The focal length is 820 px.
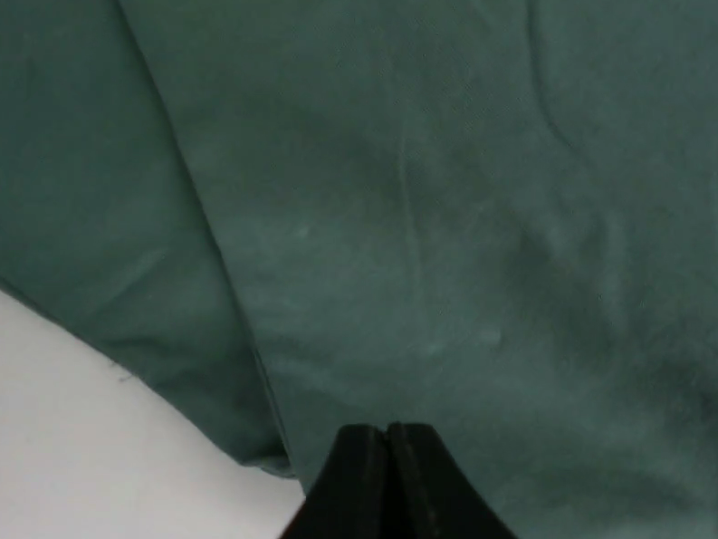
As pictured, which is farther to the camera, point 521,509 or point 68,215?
point 68,215

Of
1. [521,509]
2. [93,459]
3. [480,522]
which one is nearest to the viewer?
[480,522]

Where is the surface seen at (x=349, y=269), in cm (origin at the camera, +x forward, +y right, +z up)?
(19.0, -0.2, 0.0)

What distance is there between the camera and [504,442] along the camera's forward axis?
176mm

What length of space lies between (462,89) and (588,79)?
0.090 ft

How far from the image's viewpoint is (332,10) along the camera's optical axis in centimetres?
19.7

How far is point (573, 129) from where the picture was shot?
17.8 centimetres

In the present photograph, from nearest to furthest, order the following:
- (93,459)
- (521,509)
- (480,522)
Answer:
(480,522), (521,509), (93,459)

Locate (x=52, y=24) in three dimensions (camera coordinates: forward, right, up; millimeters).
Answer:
(222, -82, 66)

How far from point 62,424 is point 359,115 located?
108mm

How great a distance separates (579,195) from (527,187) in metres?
0.011

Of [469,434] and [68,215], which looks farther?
[68,215]

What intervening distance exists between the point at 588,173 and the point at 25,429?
15.2 centimetres

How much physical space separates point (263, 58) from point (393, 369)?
82mm

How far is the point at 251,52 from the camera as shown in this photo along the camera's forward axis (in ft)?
0.664

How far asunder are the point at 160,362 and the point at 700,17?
0.144m

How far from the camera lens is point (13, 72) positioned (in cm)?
22.4

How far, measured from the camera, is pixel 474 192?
183 mm

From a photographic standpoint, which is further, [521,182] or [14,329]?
[14,329]

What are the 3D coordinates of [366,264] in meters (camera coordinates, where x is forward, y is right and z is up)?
(0.188, 0.002, 0.001)

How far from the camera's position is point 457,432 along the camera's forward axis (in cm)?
17.8

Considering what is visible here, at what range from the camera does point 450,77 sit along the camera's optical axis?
0.187m

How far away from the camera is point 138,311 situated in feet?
0.671
